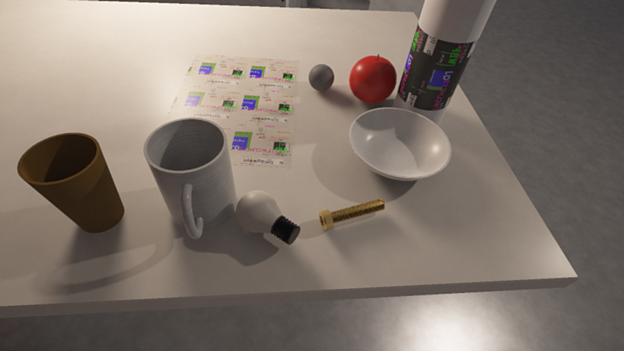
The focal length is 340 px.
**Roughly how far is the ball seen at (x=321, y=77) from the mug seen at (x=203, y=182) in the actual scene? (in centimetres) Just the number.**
32.5

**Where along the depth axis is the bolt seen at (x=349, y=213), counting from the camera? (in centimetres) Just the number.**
42.6

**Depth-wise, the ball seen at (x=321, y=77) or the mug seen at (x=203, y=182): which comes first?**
mug

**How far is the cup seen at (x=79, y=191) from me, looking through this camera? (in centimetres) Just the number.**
34.1

